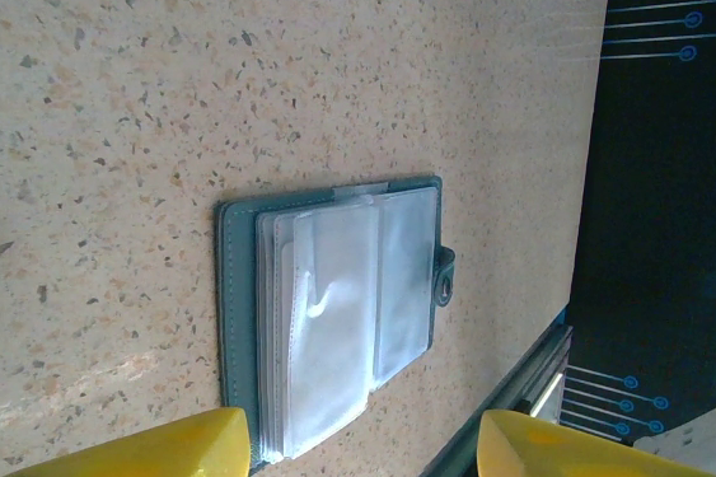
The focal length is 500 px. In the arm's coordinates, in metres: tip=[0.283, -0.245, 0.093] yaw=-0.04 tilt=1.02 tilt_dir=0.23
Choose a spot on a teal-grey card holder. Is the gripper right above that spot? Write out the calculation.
Teal-grey card holder: pixel (331, 317)
Spot straight below the gripper: (116, 336)
Gap right in the picture ≈ 0.072 m
Gap up in the picture ≈ -0.013 m (measured in the arm's xy plane; from this camera angle, the point appears above the landing spot)
Picture right, in the arm's axes = (cos(yaw), sin(yaw)) = (cos(-0.04), sin(-0.04)) = (0.999, -0.040)
Picture up, in the arm's axes = (-sin(yaw), cos(yaw)) = (0.040, 0.999)
Move = gap right · picture right + gap up · picture up = 0.072 · (0.999, -0.040) + (-0.013) · (0.040, 0.999) = (0.071, -0.016) m
New position = tip + move = (0.283, -0.245) + (0.071, -0.016) = (0.354, -0.261) m
Distance to move = √(0.071² + (-0.016)²) = 0.073 m
Lined up (within 0.02 m)? 0.073 ≥ 0.02, so no
